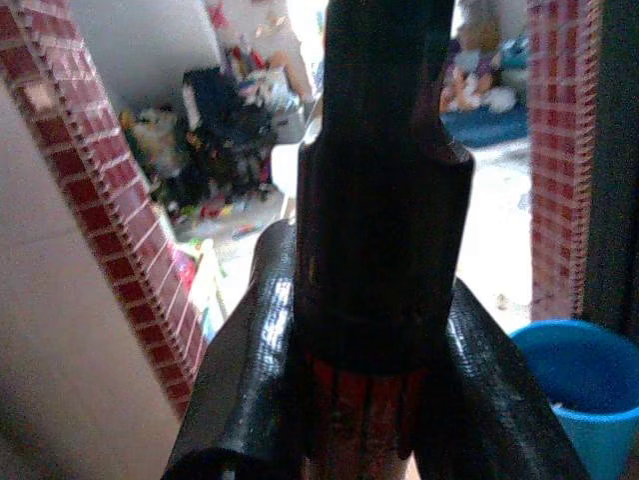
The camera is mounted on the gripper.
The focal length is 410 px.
Input: Can you tell how much farther the camera is from the spot at pixel x=551, y=195 than from the spot at pixel x=90, y=69?
(A) 0.102 m (B) 0.059 m (C) 0.034 m (D) 0.178 m
Output: (D)
Input: In this picture, how far from the camera is the spot at pixel x=198, y=395?
(A) 0.016 m (B) 0.030 m (C) 0.055 m (D) 0.009 m
Output: (C)
Input: How do the spot at pixel x=533, y=156 and the spot at pixel x=607, y=81 compare, which is closer to the camera?
(A) the spot at pixel x=607, y=81 (B) the spot at pixel x=533, y=156
Output: (A)
